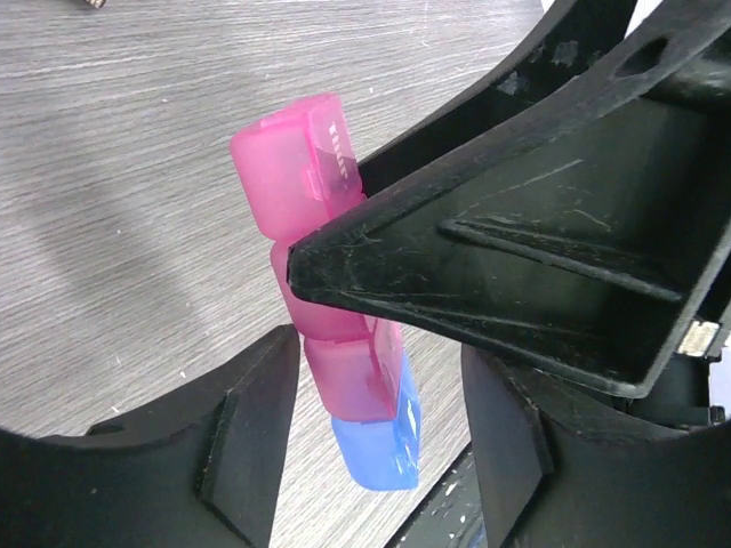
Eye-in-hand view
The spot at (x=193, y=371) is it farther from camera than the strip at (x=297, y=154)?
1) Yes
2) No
1
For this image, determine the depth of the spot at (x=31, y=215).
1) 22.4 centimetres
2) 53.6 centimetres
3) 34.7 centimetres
1
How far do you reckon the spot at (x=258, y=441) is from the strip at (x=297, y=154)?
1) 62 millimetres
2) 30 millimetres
1
